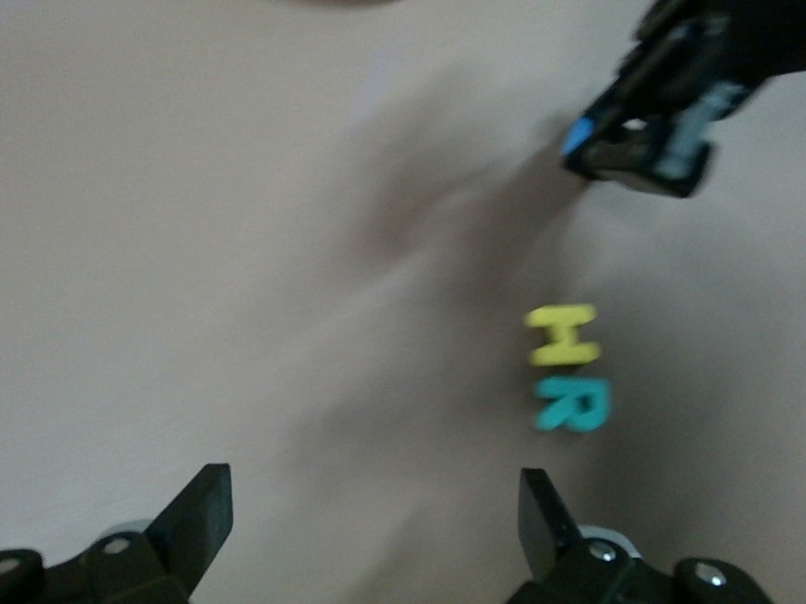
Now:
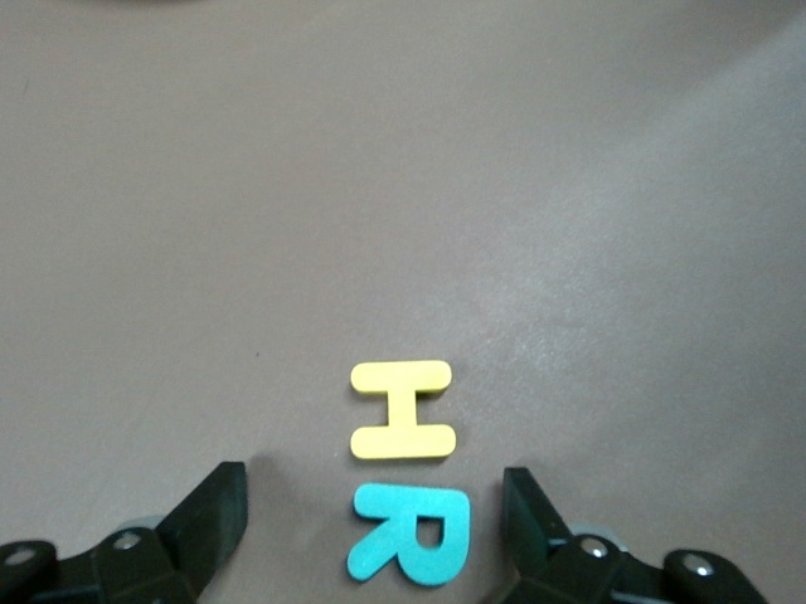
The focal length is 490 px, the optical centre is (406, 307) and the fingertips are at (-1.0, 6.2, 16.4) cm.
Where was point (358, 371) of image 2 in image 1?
[532, 314]
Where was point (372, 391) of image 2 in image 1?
[545, 325]
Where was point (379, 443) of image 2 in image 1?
[550, 356]
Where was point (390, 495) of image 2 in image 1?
[561, 386]
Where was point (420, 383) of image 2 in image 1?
[575, 319]
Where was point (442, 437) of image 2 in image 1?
[591, 350]
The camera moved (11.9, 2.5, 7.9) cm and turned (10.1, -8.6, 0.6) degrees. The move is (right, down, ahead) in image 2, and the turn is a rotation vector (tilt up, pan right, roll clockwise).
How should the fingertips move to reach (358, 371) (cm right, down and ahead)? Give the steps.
Same point in image 1: (532, 314)
Lens distortion: small
Without the rotation = (532, 314) rotated by (-10.1, 8.6, -0.6) degrees = (618, 403)
Disparity in x = 618 - 358 = 260 px
Pixels from centre = 618 - 406 = 212 px
Depth = (focal length * move right - pixels from centre * move ahead) / disparity = (490 * 11.9 - 212 * 7.9) / 260 = (5831 - 1674.8) / 260 = 4156.2 / 260 = 16.0 cm
Right of the camera = (x - centre x) * depth / focal length = (358 - 406) * 16.0 / 490 = -1.6 cm
Down from the camera = (y - centre y) * depth / focal length = (371 - 307) * 16.0 / 490 = 2.1 cm
Offset = (right, down, depth) - fingertips = (-1.6, 2.1, 16.0) - (-1.0, 6.2, 16.4) = (-0.6, -4.1, -0.4) cm
Would closing now pinch that exact spot? no
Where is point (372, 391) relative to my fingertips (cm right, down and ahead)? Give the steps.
Same point in image 1: (545, 325)
Lens distortion: small
Without the rotation = (545, 325) rotated by (-10.1, 8.6, -0.6) degrees = (634, 415)
Disparity in x = 634 - 372 = 262 px
Pixels from centre = 634 - 406 = 228 px
Depth = (focal length * move right - pixels from centre * move ahead) / disparity = (490 * 11.9 - 228 * 7.9) / 262 = (5831 - 1801.2) / 262 = 4029.8 / 262 = 15.4 cm
Right of the camera = (x - centre x) * depth / focal length = (372 - 406) * 15.4 / 490 = -1.1 cm
Down from the camera = (y - centre y) * depth / focal length = (391 - 307) * 15.4 / 490 = 2.6 cm
Offset = (right, down, depth) - fingertips = (-1.1, 2.6, 15.4) - (-1.0, 6.2, 16.4) = (-0.1, -3.6, -1.0) cm
Would closing now pinch that exact spot? no
